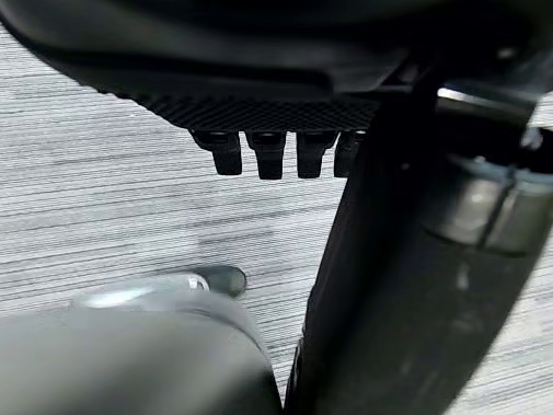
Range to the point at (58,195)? 59.4 cm.
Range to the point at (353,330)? 6.3 cm.
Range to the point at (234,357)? 10.7 cm.
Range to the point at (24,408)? 7.2 cm.
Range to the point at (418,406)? 6.4 cm.
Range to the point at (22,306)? 55.9 cm.
